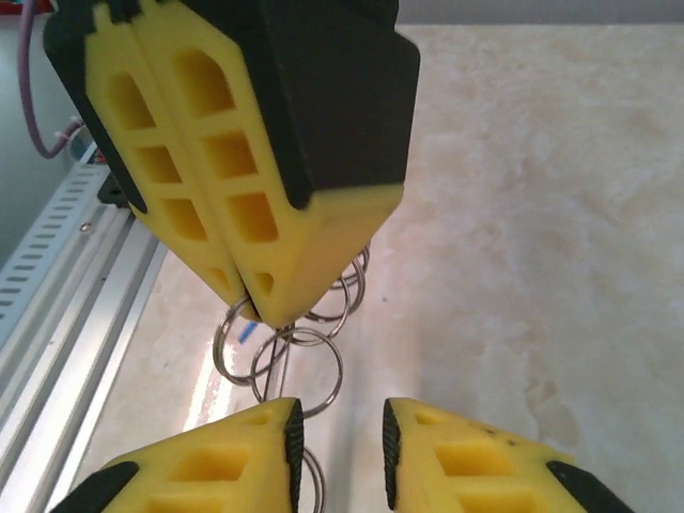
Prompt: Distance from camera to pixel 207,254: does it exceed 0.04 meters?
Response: yes

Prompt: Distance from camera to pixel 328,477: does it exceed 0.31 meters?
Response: no

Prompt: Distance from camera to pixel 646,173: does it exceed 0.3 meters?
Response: yes

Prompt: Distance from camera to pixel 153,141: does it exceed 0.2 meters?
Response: no

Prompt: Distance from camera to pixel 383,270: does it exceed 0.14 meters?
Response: yes

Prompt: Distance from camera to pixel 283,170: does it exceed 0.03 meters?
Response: yes

